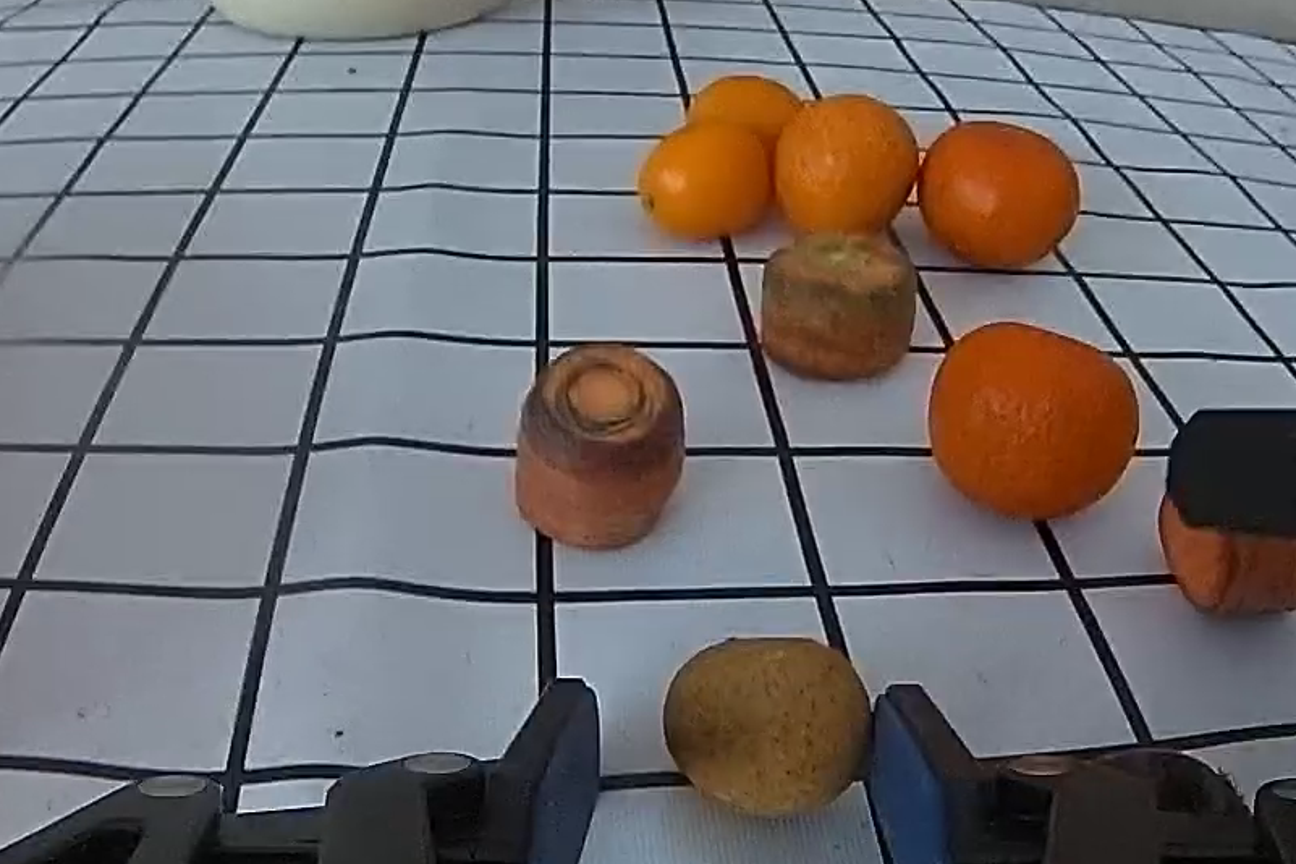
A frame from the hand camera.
**Question:** If a lamp at the camera lit two equally pale objects, which would get less light, the brown fruit at (840, 293) or the small brown-yellow speckled fruit at (769, 724)?
**Answer:** the brown fruit

**Question:** To make 'the brown fruit at (840, 293) is ___ the camera than the small brown-yellow speckled fruit at (769, 724)' false, which would you put in the blank, farther from or closer to?
**Answer:** closer to

